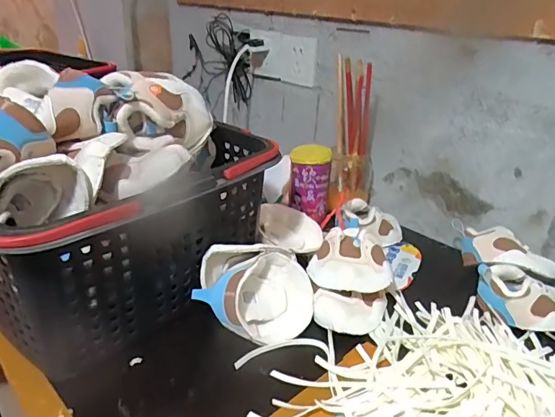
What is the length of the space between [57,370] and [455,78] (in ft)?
2.042

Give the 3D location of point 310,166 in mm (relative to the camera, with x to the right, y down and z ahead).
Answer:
(51, -65, 718)

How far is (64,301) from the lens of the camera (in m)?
0.424

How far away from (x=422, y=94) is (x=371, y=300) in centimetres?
33.3

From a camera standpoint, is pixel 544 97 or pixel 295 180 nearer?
pixel 544 97

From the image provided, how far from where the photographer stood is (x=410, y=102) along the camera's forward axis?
714mm

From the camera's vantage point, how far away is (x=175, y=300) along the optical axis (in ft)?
1.756

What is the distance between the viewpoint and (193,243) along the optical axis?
0.518 meters

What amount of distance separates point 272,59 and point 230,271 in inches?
21.65

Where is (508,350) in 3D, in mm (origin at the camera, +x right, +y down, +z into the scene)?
(243, 150, 487)

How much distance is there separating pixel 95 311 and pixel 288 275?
22.0cm

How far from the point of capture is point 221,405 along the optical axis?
440 mm

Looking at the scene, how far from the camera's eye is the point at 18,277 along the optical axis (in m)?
0.399

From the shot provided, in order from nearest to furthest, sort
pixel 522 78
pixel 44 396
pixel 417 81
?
pixel 44 396
pixel 522 78
pixel 417 81

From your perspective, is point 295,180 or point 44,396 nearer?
point 44,396

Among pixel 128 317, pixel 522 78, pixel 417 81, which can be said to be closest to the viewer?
pixel 128 317

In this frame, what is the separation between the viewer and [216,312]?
0.520 meters

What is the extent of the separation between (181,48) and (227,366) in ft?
2.804

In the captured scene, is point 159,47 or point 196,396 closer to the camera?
point 196,396

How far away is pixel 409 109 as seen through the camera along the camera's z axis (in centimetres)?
72.0

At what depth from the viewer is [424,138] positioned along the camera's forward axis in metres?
0.718

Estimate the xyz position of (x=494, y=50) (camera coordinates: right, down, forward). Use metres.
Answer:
(0.292, -0.212, 0.624)

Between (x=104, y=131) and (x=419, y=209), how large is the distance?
518 millimetres
